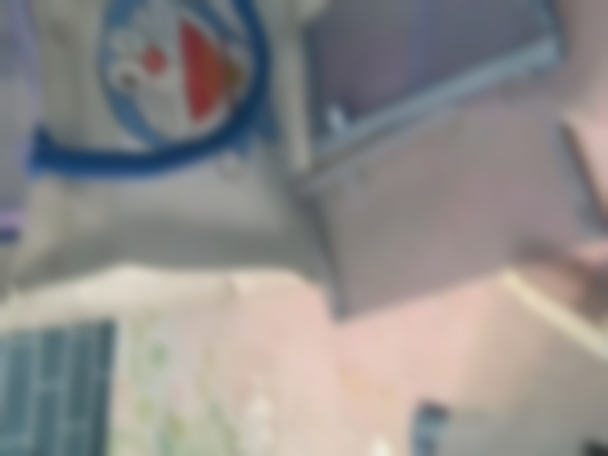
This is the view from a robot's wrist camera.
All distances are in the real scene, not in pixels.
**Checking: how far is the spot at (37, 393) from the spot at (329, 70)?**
59.3 centimetres

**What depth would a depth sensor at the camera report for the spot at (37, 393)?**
74.0 centimetres

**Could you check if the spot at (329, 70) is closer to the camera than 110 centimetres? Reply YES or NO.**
YES

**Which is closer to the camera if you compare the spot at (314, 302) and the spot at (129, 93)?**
the spot at (129, 93)

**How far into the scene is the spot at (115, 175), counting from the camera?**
32.6 centimetres

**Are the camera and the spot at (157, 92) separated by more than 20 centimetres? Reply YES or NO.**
YES

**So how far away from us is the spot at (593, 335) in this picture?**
28.8 centimetres

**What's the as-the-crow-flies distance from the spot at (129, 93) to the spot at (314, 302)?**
22.4 centimetres

